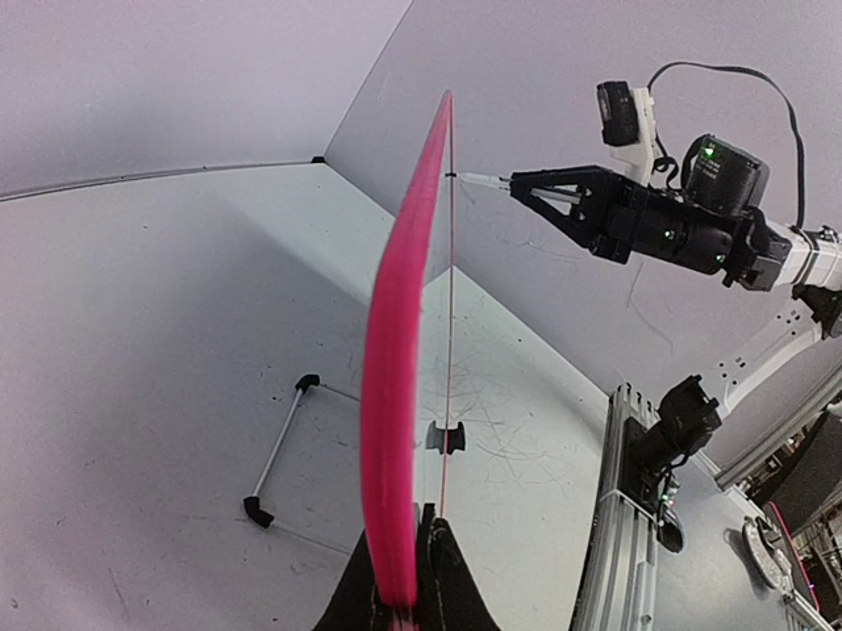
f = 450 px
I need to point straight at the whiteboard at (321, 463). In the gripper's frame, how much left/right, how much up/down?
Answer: Go 74 mm to the left and 179 mm down.
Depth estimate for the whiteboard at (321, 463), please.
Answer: Its depth is about 350 mm.
